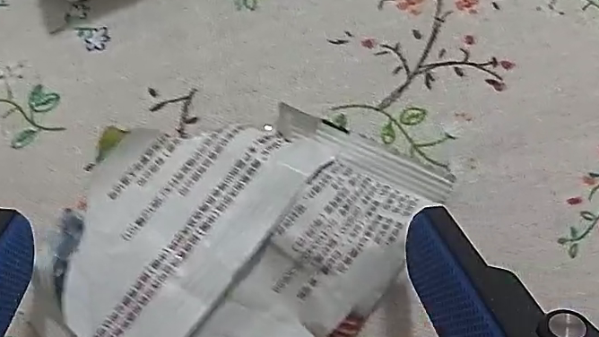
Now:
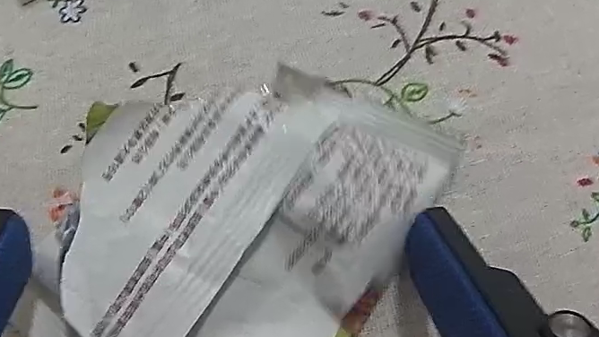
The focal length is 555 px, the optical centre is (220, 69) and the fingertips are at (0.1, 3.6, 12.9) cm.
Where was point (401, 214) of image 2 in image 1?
[386, 244]
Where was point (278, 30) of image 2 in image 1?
[286, 57]
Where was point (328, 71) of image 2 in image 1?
[331, 100]
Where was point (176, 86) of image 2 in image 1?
[191, 110]
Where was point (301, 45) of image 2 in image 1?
[307, 72]
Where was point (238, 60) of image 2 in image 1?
[248, 86]
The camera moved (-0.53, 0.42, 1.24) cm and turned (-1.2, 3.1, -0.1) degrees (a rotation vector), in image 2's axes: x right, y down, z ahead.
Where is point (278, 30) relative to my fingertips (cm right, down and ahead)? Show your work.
Match in image 1: (286, 57)
Lens distortion: small
Without the rotation = (286, 57) rotated by (1.2, -3.1, 0.1) degrees = (256, 46)
Parallax in x = 256 - 278 = -22 px
Pixels from centre = 256 - 220 = 36 px
Depth = (focal length × move right - pixels from centre × move ahead) / parallax = (555 × (-0.53) - 36 × 1.24) / (-22) = (-294.15 - 44.64) / (-22) = -338.79 / (-22) = 15.4 cm
Right of the camera = (x - centre x) × depth / focal length = (278 - 220) × 15.4 / 555 = 1.6 cm
Down from the camera = (y - centre y) × depth / focal length = (30 - 69) × 15.4 / 555 = -1.1 cm
From the fingertips = (right, down, depth) - fingertips = (1.6, -1.1, 15.4) - (0.1, 3.6, 12.9) = (1.5, -4.7, 2.5) cm
Would closing now pinch that exact spot? no
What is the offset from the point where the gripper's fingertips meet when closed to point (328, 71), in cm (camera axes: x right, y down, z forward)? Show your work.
Match in image 1: (331, 100)
Lens distortion: small
Without the rotation = (331, 100) rotated by (1.2, -3.1, 0.1) degrees = (300, 88)
Parallax in x = 300 - 328 = -28 px
Pixels from centre = 300 - 220 = 80 px
Depth = (focal length × move right - pixels from centre × move ahead) / parallax = (555 × (-0.53) - 80 × 1.24) / (-28) = (-294.15 - 99.2) / (-28) = -393.35 / (-28) = 14.0 cm
Right of the camera = (x - centre x) × depth / focal length = (328 - 220) × 14.0 / 555 = 2.7 cm
Down from the camera = (y - centre y) × depth / focal length = (71 - 69) × 14.0 / 555 = 0.1 cm
From the fingertips = (right, down, depth) - fingertips = (2.7, 0.1, 14.0) - (0.1, 3.6, 12.9) = (2.6, -3.5, 1.1) cm
Would closing now pinch that exact spot? no
